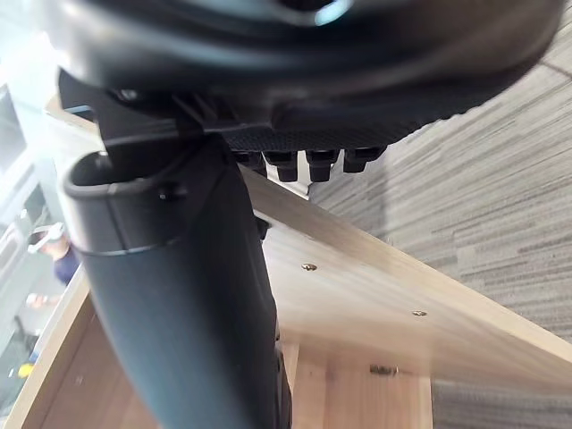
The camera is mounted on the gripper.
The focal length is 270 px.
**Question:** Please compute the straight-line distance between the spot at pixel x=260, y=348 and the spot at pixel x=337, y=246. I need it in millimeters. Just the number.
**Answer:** 64

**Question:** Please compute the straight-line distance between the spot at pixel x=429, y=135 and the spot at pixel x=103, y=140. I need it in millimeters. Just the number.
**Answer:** 1332

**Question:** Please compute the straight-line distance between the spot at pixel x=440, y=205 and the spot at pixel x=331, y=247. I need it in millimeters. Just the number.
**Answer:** 1004

